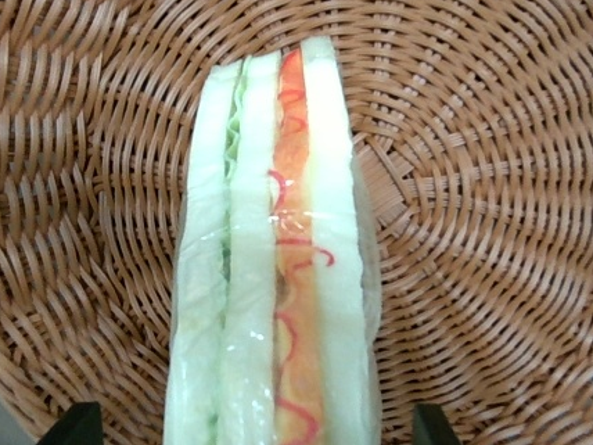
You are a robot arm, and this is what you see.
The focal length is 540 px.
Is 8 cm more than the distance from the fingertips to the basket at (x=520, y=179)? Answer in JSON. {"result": false}
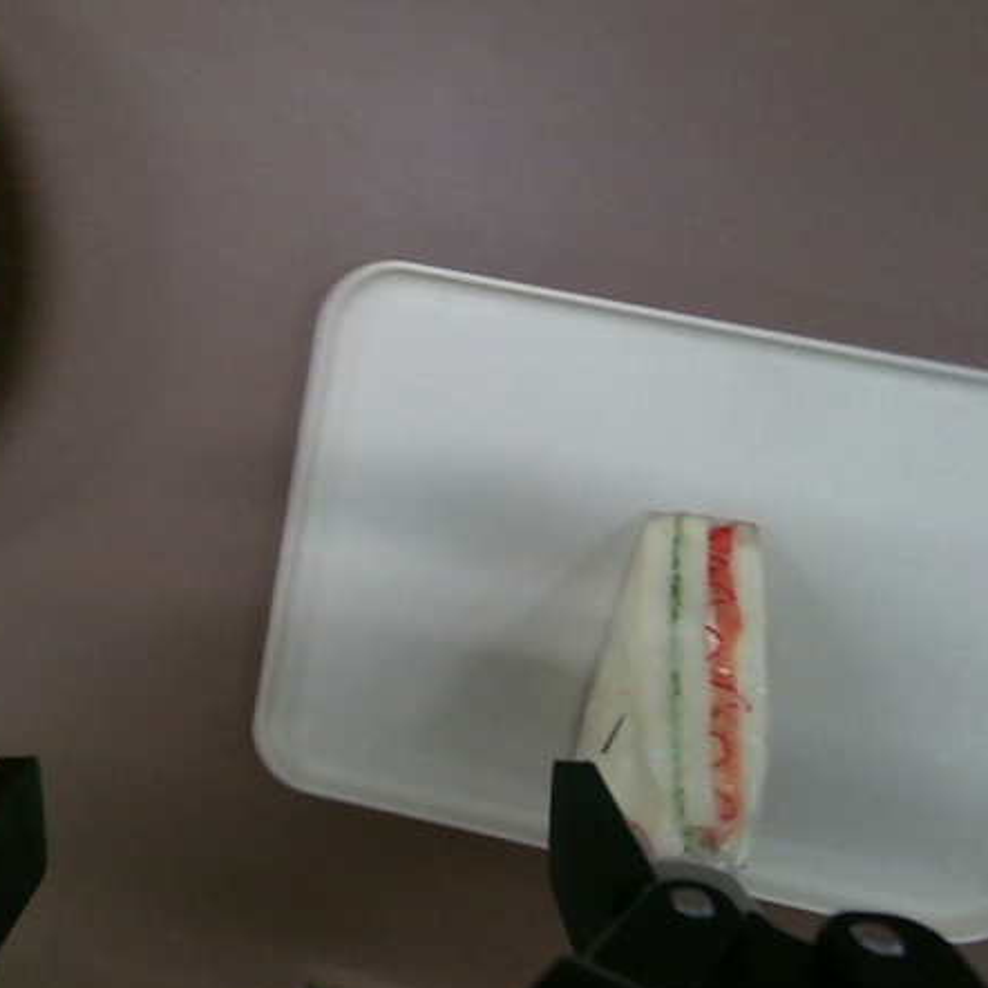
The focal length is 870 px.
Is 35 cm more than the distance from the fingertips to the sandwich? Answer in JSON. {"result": true}
